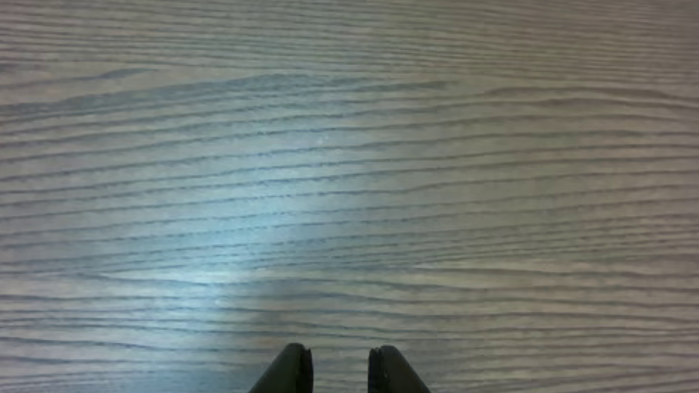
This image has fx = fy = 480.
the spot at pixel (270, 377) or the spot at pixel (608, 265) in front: The spot at pixel (270, 377).
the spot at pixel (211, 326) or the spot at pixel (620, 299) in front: The spot at pixel (211, 326).
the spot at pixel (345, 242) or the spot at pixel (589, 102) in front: The spot at pixel (345, 242).
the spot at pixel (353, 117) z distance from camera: 0.30m.
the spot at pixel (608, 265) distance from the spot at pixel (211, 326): 0.26m.
